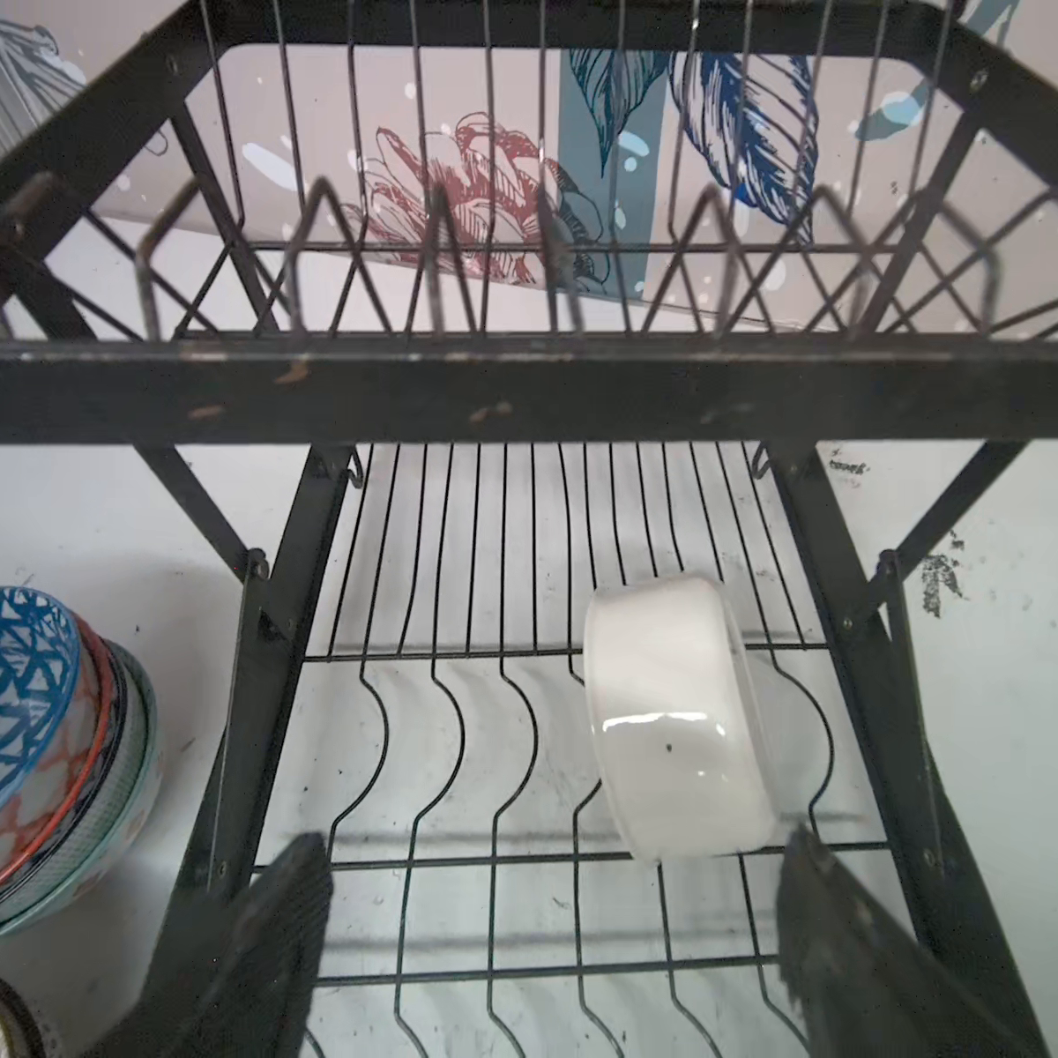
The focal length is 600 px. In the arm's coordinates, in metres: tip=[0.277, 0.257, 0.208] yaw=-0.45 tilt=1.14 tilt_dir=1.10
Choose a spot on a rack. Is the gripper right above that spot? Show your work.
Rack: at (538, 384)
Where the gripper would land: (538, 964)
Gap right in the picture: about -0.003 m
Gap up in the picture: about 0.057 m
Picture right, in the arm's axes = (cos(yaw), sin(yaw)) = (cos(-0.45), sin(-0.45)) = (0.900, -0.435)
Picture up, in the arm's axes = (-sin(yaw), cos(yaw)) = (0.435, 0.900)
Move = gap right * picture right + gap up * picture up = -0.003 * (0.900, -0.435) + 0.057 * (0.435, 0.900) = (0.022, 0.053) m
Target = tip + move = (0.277, 0.257) + (0.022, 0.053) = (0.299, 0.310) m
Length of the move = sqrt(0.022^2 + 0.053^2) = 0.057 m
Lined up (within 0.02 m)? 0.057 >= 0.02, so no
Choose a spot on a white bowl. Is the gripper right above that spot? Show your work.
White bowl: at (674, 733)
Where the gripper would land: (538, 964)
Gap right in the picture: about 0.045 m
Gap up in the picture: about 0.054 m
Picture right, in the arm's axes = (cos(yaw), sin(yaw)) = (cos(-0.45), sin(-0.45)) = (0.900, -0.435)
Picture up, in the arm's axes = (-sin(yaw), cos(yaw)) = (0.435, 0.900)
Move = gap right * picture right + gap up * picture up = 0.045 * (0.900, -0.435) + 0.054 * (0.435, 0.900) = (0.064, 0.029) m
Target = tip + move = (0.277, 0.257) + (0.064, 0.029) = (0.341, 0.286) m
Length of the move = sqrt(0.064^2 + 0.029^2) = 0.070 m
Lined up (within 0.02 m)? 0.070 >= 0.02, so no
